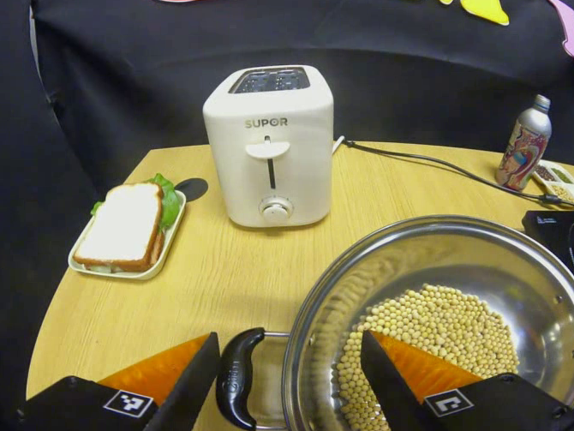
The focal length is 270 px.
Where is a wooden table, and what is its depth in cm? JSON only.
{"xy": [230, 272], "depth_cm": 26.7}
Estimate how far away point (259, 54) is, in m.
0.416
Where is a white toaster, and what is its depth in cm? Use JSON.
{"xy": [269, 145], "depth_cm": 22.2}
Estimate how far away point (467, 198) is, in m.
0.350
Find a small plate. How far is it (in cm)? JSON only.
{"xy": [146, 274], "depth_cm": 24.1}
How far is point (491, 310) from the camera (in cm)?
21.1
